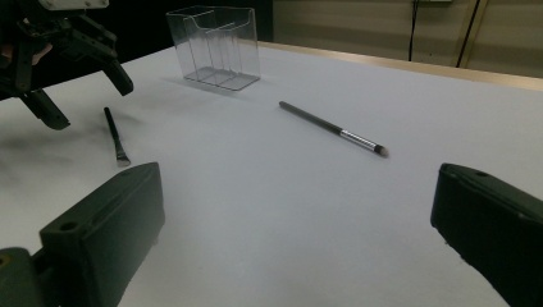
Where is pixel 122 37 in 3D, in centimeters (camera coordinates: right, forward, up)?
(-43.5, 80.8, 33.7)

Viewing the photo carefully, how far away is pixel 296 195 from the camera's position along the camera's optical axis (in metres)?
0.226

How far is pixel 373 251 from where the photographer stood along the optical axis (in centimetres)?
17.9

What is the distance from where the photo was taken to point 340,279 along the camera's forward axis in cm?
16.6

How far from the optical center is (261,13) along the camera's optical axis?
49.74 inches

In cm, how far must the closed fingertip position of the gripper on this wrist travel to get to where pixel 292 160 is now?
15.2

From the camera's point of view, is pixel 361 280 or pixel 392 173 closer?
pixel 361 280

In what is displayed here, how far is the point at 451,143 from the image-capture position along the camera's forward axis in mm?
261

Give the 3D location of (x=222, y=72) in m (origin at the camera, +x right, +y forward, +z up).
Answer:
(-0.070, 0.397, 0.115)

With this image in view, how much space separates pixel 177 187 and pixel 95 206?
192 mm

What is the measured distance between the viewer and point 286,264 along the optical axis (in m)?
0.178

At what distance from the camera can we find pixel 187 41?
0.407 m

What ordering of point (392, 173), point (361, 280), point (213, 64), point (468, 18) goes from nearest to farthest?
point (361, 280) < point (392, 173) < point (213, 64) < point (468, 18)

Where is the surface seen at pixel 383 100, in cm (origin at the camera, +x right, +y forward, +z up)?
(13.9, 34.4, 6.5)

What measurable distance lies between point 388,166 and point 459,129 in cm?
9.9

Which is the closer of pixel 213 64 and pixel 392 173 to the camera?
pixel 392 173

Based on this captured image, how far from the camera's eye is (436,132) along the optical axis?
279 mm

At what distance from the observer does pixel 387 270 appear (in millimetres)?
168

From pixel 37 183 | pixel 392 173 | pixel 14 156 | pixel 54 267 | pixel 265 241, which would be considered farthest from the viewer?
pixel 14 156

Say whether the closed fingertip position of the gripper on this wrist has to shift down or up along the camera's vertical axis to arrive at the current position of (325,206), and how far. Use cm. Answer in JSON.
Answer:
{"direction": "down", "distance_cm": 3.5}

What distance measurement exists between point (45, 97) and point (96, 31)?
10.4 centimetres

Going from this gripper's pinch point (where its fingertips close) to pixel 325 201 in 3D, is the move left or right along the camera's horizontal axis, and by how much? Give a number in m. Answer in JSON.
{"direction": "right", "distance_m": 0.034}

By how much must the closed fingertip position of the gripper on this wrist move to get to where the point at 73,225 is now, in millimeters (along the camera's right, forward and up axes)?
(-49, -57, -8)

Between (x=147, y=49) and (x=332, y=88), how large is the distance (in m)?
0.724

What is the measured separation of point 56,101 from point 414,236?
0.518 meters

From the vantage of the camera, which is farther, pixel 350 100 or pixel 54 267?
pixel 350 100

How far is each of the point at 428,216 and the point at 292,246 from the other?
0.099 metres
